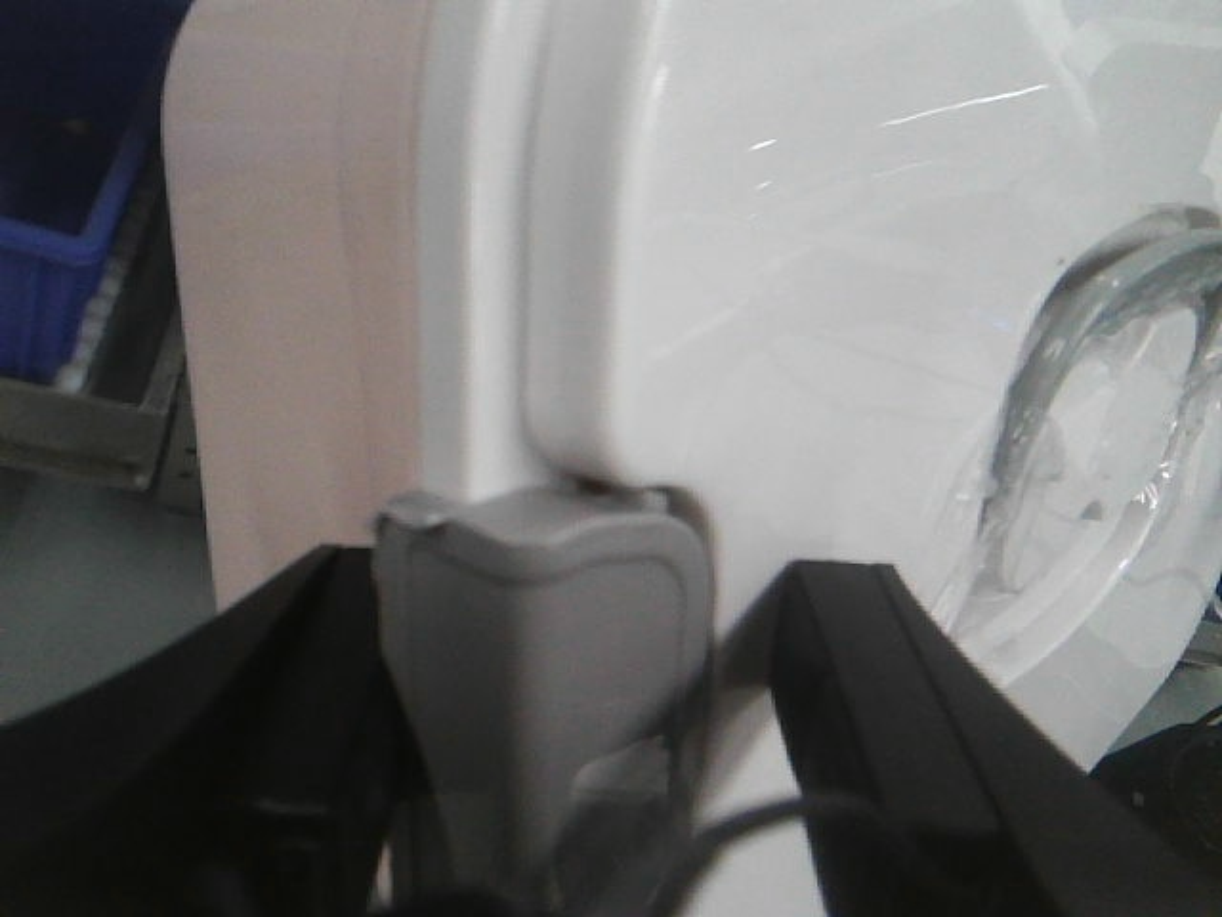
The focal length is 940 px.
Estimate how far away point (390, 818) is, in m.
0.100
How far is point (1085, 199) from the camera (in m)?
0.157
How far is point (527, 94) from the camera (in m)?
0.088
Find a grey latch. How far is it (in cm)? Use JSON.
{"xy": [545, 612], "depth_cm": 8.7}
